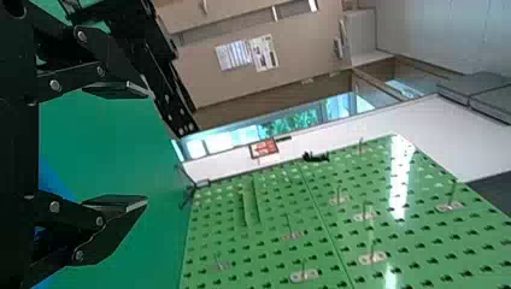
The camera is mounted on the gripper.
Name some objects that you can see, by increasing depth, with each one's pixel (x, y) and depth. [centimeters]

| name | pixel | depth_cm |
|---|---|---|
| green perforated board | [381, 213] | 85.3 |
| black clip | [309, 157] | 105.6 |
| gray box | [460, 89] | 147.2 |
| white paper sheet | [231, 55] | 237.9 |
| white paper sheet | [264, 55] | 240.7 |

